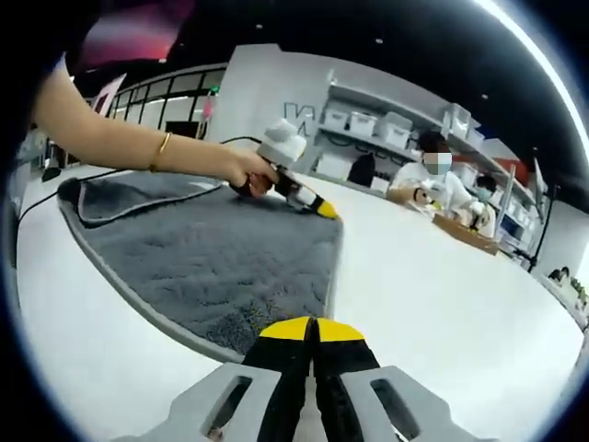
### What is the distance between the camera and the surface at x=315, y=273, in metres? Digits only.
0.17

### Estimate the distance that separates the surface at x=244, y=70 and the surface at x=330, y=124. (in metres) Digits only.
1.68

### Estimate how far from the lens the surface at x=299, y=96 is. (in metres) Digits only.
2.36

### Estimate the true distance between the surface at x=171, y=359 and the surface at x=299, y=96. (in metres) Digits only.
3.05

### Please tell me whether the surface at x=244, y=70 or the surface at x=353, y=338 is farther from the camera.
surface at x=244, y=70

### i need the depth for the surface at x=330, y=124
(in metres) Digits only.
2.04

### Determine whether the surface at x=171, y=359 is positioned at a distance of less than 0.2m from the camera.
yes

